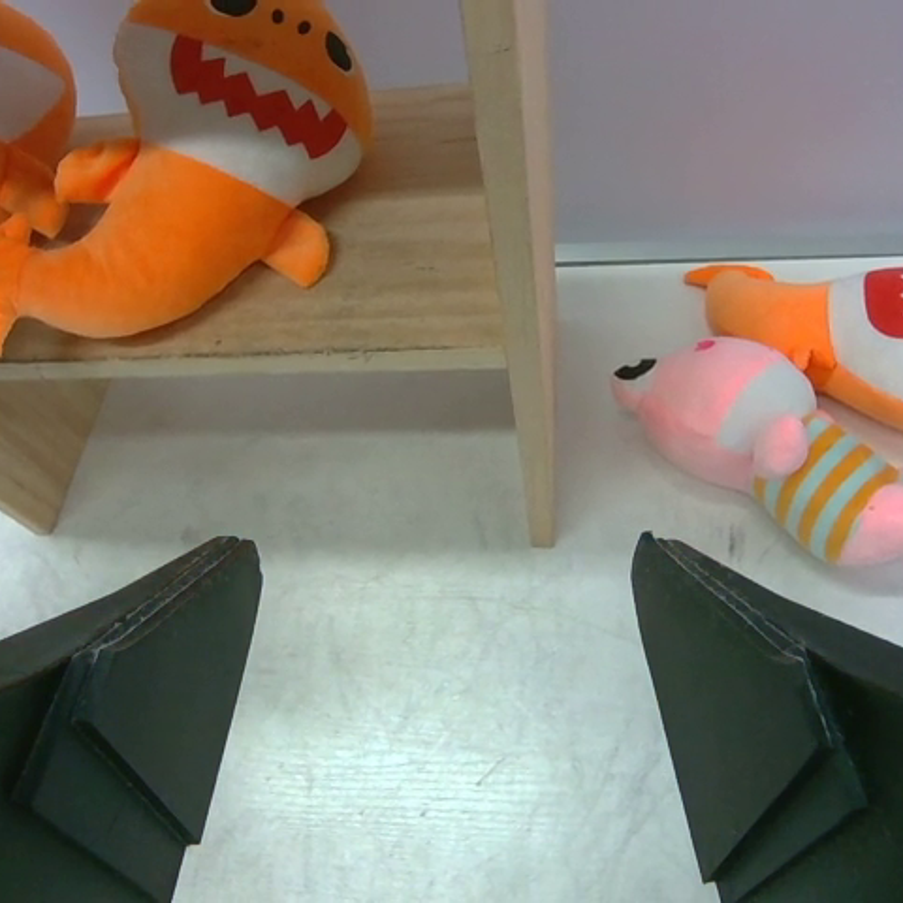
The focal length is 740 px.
**Is the striped doll currently to the left of your hand? (Y/N)**
N

**Does 90 millimeters of forward motion undershoot the striped doll, in terms of where the gripper's fingertips end up? (Y/N)**
Y

